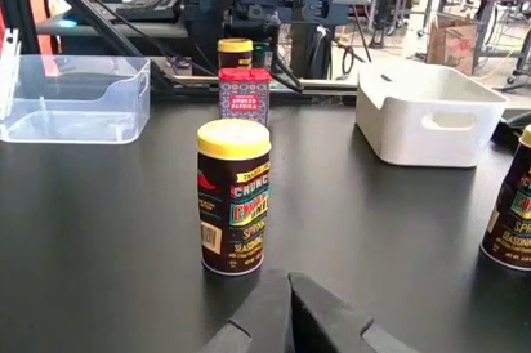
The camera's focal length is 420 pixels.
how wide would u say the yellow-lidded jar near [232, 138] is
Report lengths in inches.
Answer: 2
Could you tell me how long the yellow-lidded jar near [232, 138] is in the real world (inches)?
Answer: 5
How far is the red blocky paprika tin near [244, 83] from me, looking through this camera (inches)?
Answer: 21
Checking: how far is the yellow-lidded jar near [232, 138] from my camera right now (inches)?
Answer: 11
